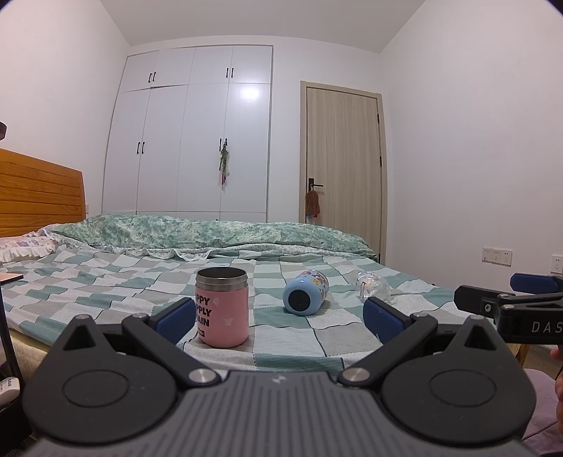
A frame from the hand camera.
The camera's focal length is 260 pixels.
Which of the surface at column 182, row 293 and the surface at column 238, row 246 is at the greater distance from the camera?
surface at column 238, row 246
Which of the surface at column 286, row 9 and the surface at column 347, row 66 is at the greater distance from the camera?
surface at column 347, row 66
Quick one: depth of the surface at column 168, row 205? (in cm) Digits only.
229
